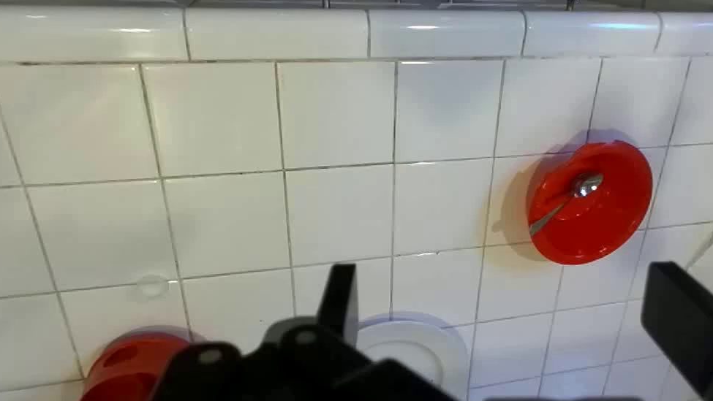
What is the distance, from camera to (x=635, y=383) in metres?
0.767

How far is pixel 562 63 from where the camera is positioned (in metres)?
0.532

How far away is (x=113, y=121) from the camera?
486 mm

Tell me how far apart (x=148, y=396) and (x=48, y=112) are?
313 mm

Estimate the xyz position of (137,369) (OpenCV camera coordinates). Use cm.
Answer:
(-20.3, 15.9, 51.6)

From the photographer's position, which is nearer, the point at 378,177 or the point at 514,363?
the point at 378,177

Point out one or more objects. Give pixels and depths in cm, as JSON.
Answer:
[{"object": "metal spoon", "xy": [588, 184], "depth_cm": 57.1}]

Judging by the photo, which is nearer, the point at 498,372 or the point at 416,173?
the point at 416,173

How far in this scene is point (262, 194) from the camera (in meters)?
0.539

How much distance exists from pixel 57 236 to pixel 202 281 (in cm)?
13.6

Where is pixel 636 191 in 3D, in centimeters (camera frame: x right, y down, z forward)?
(31.6, -1.1, 58.1)

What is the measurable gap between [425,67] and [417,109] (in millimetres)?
42

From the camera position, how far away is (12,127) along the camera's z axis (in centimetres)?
47.5

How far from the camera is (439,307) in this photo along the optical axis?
2.105 ft

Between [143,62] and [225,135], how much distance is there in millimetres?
88

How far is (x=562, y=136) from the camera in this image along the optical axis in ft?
1.867

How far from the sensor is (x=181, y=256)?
1.809ft

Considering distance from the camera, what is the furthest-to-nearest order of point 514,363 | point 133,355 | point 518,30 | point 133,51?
point 514,363 > point 133,355 > point 518,30 > point 133,51
